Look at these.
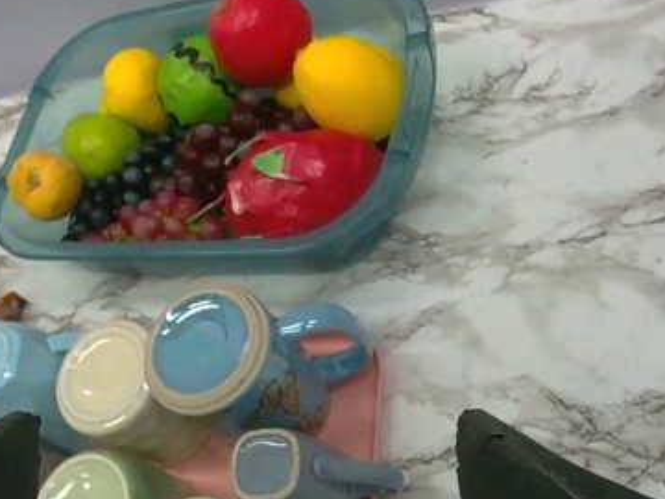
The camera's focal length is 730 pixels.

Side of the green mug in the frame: left.
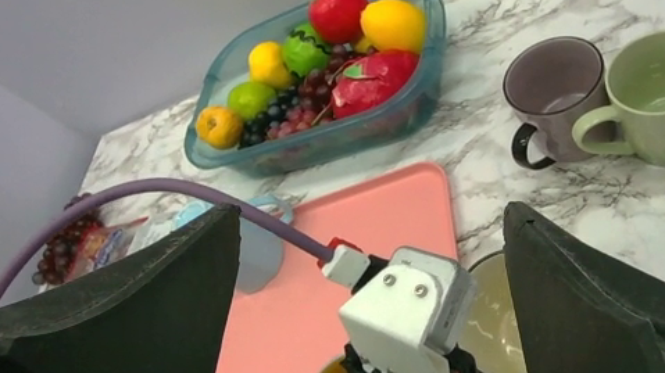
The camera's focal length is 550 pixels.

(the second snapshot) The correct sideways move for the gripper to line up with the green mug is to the right.
